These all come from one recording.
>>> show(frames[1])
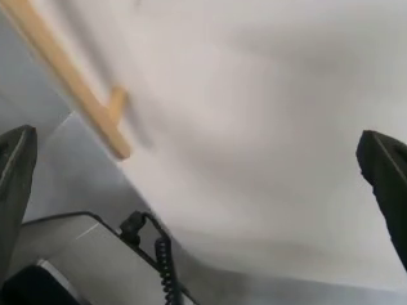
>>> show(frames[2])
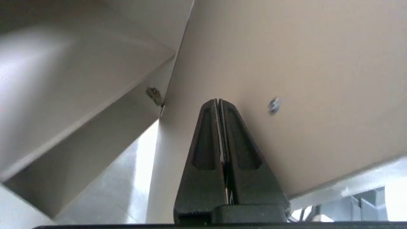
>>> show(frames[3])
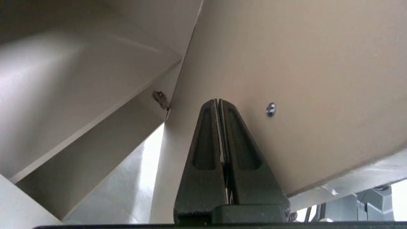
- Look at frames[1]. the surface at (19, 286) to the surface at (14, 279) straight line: 0.012 m.
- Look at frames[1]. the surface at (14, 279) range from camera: 0.573 m.
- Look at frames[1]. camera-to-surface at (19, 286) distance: 0.570 m.
